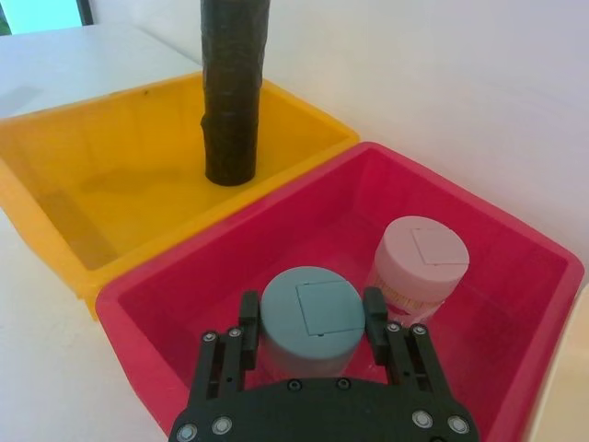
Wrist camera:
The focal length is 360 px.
Who's closer to the camera, the spot at (98, 221) or the blue-lidded jar @ (308, 308)?
Answer: The blue-lidded jar @ (308, 308)
What's the z-distance of the spot at (75, 145) from the camera?
Answer: Approximately 29 centimeters
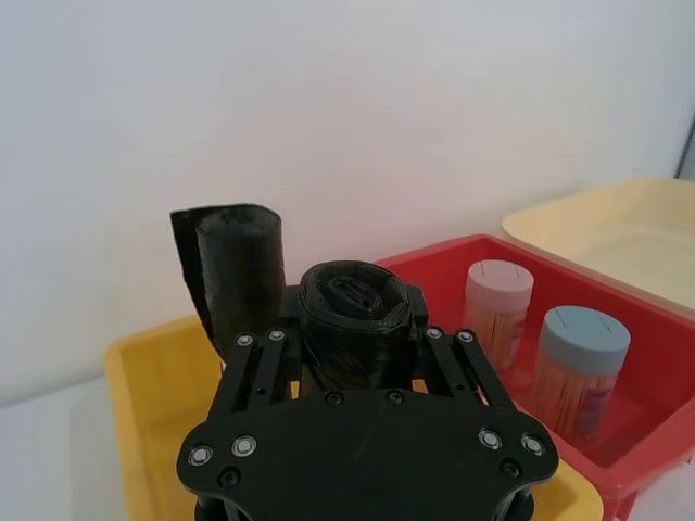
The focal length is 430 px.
Who's closer to the camera, the garbage bag @ (350, 327) or the spot at (19, 223)?
Answer: The garbage bag @ (350, 327)
What's the z-distance of the spot at (424, 154) from the camera?
Answer: Approximately 45 centimeters
